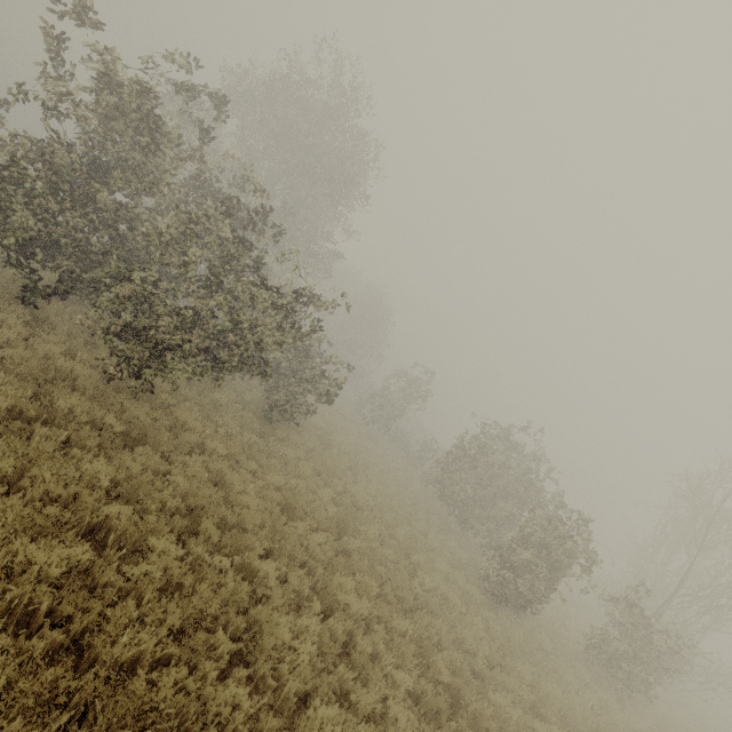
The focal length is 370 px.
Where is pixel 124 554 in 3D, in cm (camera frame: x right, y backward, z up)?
(-362, -548, -282)

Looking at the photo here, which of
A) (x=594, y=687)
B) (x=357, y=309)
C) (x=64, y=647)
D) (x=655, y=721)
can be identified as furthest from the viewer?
(x=357, y=309)

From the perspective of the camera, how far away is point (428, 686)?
6.91m

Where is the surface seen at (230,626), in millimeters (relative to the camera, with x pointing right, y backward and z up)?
(-2005, -5414, -3849)

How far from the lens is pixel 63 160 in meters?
8.64

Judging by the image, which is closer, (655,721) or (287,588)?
(287,588)

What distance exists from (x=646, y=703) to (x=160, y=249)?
24.0 meters

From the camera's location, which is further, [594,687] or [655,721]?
[655,721]

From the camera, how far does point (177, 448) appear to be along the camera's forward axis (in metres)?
8.75

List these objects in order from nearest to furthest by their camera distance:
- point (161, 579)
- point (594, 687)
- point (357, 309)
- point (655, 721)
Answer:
point (161, 579)
point (594, 687)
point (655, 721)
point (357, 309)

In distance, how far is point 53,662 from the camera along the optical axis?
3803 millimetres

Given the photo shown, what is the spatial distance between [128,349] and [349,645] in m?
7.56

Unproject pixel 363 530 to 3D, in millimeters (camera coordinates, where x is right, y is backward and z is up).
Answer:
(-88, -11219, -5031)

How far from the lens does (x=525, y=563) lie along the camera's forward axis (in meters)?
13.6

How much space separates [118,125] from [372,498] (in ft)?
46.0

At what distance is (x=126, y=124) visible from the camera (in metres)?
8.47

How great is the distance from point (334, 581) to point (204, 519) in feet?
9.29

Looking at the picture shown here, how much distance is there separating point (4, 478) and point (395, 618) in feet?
25.2

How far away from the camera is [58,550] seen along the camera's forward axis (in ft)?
13.3

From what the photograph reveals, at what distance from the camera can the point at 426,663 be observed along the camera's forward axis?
7457mm

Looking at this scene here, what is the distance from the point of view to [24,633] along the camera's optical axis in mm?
3805

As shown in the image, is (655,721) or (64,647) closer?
(64,647)

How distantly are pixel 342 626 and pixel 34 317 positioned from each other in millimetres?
10880
